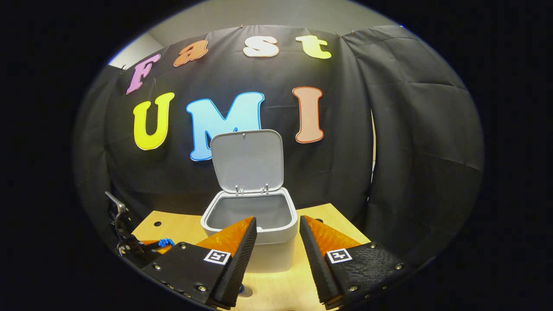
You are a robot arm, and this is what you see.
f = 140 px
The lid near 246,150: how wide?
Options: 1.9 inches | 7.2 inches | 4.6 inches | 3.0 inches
7.2 inches

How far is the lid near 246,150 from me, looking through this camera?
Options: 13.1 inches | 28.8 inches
13.1 inches

